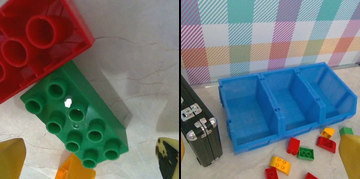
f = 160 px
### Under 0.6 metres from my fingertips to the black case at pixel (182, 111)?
yes

